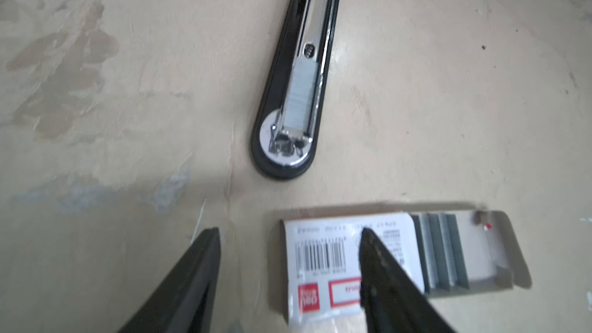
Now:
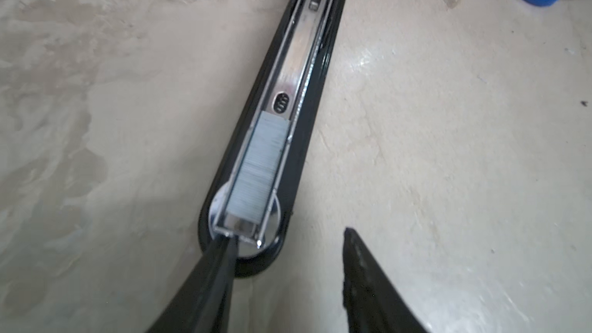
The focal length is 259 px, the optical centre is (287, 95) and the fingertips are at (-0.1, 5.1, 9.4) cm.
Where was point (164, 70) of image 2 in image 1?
out of view
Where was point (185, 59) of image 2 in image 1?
out of view
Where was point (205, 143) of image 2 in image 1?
[199, 38]
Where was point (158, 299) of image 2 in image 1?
[161, 138]
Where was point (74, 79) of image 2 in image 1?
out of view
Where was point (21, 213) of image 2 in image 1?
[47, 69]
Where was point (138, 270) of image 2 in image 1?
[145, 117]
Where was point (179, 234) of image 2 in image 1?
[177, 97]
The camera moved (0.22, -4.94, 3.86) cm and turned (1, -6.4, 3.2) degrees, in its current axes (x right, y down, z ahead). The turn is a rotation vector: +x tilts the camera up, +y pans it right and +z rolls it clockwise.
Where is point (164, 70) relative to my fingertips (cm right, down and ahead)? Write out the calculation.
In image 1: out of view, so can't triangulate
Depth ≈ 13.7 cm
Right of the camera = (x − centre x) × depth ÷ focal length = (164 − 287) × 13.7 ÷ 259 = -6.5 cm
Down from the camera = (y − centre y) × depth ÷ focal length = (70 − 95) × 13.7 ÷ 259 = -1.3 cm
Offset = (right, down, depth) − fingertips = (-6.5, -1.3, 13.7) − (-0.1, 5.1, 9.4) = (-6.4, -6.4, 4.3) cm
Between the fingers? no
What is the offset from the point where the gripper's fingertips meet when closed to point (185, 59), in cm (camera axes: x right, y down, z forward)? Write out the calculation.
In image 1: out of view, so can't triangulate
Depth ≈ 14.0 cm
Right of the camera = (x − centre x) × depth ÷ focal length = (185 − 287) × 14.0 ÷ 259 = -5.5 cm
Down from the camera = (y − centre y) × depth ÷ focal length = (59 − 95) × 14.0 ÷ 259 = -1.9 cm
Offset = (right, down, depth) − fingertips = (-5.5, -1.9, 14.0) − (-0.1, 5.1, 9.4) = (-5.4, -7.0, 4.6) cm
Between the fingers? no
